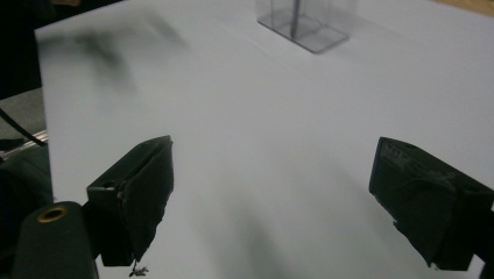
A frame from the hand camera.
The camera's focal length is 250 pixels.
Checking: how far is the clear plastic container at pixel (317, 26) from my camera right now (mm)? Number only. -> 279
